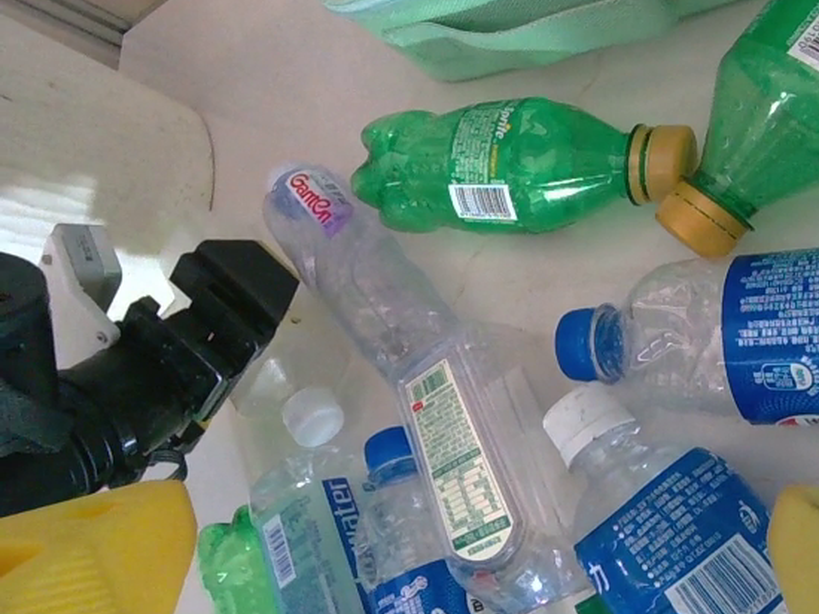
Question: If the green bottle seen at (517,164) and the yellow cap seen at (687,213) exchange spots in this image, where does the green bottle seen at (517,164) sit relative to the yellow cap seen at (687,213), left or right?
(1) left
(2) right
Answer: 2

Question: Which would a vertical shutter slit moving right-to-left across the frame expose last, the yellow cap seen at (687,213) or the green bottle seen at (517,164)?
(1) the yellow cap
(2) the green bottle
Answer: 2

